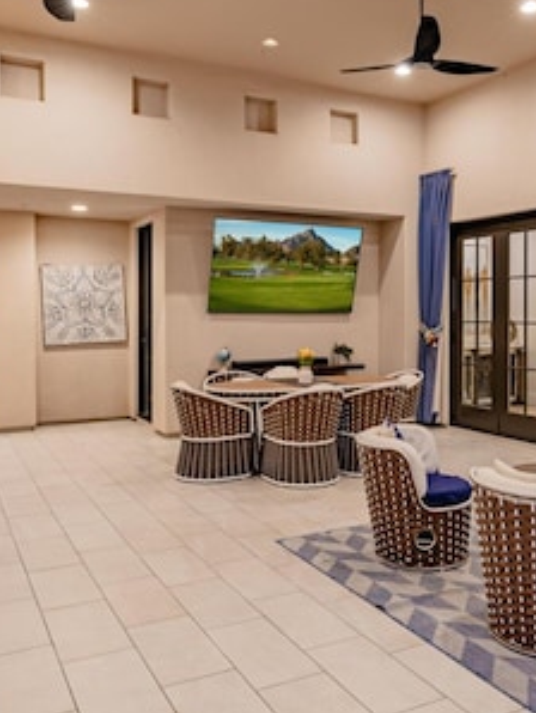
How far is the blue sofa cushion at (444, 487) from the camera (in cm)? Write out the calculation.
Endpoints: (424, 489), (472, 489)
Real size: about 27.3 cm
Apparent size = 472 - 424 = 48 px
Focal length: about 720 px
Distance from the camera = focal length * real size / apparent size = 720 * 27.3 / 48 = 409.5 cm
